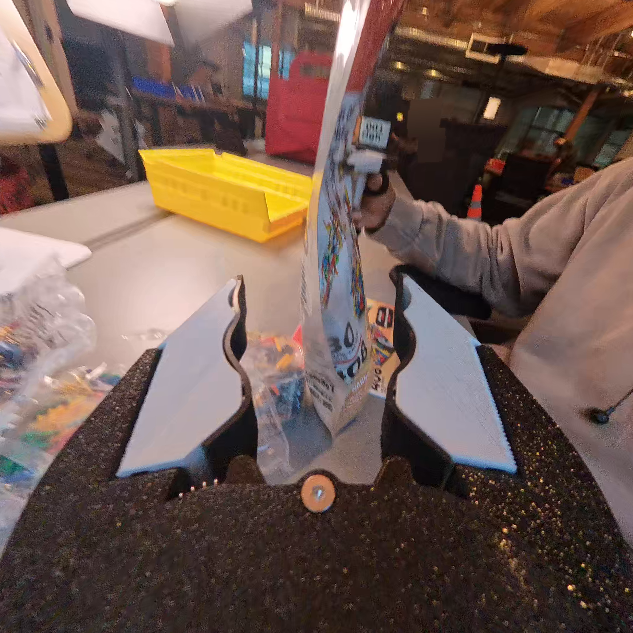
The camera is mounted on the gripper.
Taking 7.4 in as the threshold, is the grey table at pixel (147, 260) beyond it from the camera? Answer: yes
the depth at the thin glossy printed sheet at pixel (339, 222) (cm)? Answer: Close to 17.9 cm.
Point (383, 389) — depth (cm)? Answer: Its depth is about 31.3 cm.
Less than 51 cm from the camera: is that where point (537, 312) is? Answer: yes
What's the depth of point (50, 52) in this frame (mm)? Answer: Depth: 3407 mm.
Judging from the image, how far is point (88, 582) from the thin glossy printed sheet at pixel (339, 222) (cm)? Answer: About 17.2 cm apart.
